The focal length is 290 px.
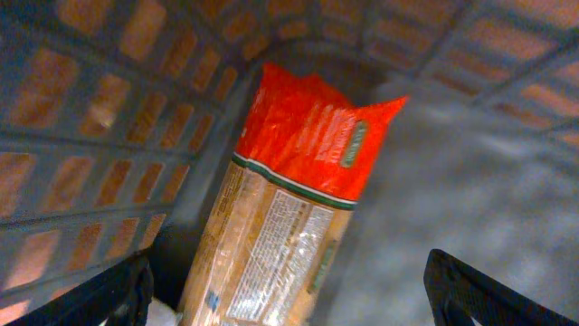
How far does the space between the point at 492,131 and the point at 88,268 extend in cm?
24.0

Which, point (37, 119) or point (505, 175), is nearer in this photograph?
point (37, 119)

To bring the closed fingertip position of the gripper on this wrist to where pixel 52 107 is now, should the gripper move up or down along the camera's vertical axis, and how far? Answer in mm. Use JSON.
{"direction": "up", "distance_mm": 54}

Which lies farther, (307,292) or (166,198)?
(166,198)

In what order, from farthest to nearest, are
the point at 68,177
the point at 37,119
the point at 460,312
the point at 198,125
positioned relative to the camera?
the point at 198,125 > the point at 68,177 > the point at 37,119 > the point at 460,312

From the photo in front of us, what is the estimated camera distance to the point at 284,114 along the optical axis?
0.16m

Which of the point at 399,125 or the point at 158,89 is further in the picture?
the point at 399,125

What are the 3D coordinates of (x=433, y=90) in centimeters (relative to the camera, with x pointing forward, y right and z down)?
(17.4, 8.5, -4.4)

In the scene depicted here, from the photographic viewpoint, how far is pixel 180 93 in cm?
15.4

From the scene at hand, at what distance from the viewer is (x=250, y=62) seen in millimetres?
192

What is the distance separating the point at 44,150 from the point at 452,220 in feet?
0.68

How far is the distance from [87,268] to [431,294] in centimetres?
16.6

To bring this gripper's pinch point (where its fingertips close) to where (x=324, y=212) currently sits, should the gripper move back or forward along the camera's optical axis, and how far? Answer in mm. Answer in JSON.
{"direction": "forward", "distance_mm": 56}

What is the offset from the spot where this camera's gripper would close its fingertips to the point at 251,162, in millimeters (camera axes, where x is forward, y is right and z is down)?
(64, -20, -34)

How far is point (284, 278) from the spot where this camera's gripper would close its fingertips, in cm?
6.4

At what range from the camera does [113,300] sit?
0.259 ft

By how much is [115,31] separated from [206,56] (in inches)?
2.08

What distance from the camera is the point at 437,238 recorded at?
0.18 metres

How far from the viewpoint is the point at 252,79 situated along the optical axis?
0.643 ft

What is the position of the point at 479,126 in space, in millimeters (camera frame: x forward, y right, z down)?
(173, 111, -22)

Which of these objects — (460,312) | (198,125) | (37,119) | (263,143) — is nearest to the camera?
(460,312)

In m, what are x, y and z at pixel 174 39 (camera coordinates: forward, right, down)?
(0.134, -0.053, -0.057)

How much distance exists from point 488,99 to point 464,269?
12.0cm

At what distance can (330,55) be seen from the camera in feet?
0.60

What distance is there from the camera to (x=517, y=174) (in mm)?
169

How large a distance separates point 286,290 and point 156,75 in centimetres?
12.4

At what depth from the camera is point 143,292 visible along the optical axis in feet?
0.30
